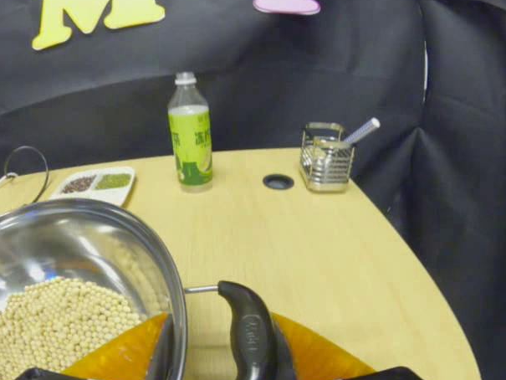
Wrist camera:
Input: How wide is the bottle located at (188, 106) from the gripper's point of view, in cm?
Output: Around 6.1 cm.
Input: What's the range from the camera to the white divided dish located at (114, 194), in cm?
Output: Around 43.9 cm.
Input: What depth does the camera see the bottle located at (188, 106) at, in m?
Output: Around 0.364 m.
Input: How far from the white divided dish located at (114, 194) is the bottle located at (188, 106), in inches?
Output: Around 8.2 in.
